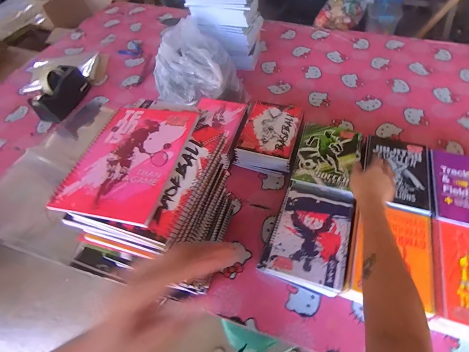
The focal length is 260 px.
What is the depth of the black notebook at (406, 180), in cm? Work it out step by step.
Opposite edges: (367, 136), (430, 214)
Actual size ~ 24.7 cm
Apparent size = sqrt((430 - 367)**2 + (214 - 136)**2) = 100 px
Distance = focal length * actual size / apparent size = 260 * 24.7 / 100 = 64.2 cm
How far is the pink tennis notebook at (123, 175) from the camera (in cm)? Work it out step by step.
Opposite edges: (47, 207), (197, 114)
Actual size ~ 26.4 cm
Apparent size = sqrt((197 - 47)**2 + (207 - 114)**2) = 176 px
Distance = focal length * actual size / apparent size = 260 * 26.4 / 176 = 39.0 cm
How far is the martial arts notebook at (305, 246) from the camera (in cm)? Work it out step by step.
Opposite edges: (335, 190), (299, 285)
Actual size ~ 22.0 cm
Apparent size = sqrt((335 - 299)**2 + (285 - 190)**2) = 102 px
Distance = focal length * actual size / apparent size = 260 * 22.0 / 102 = 56.1 cm
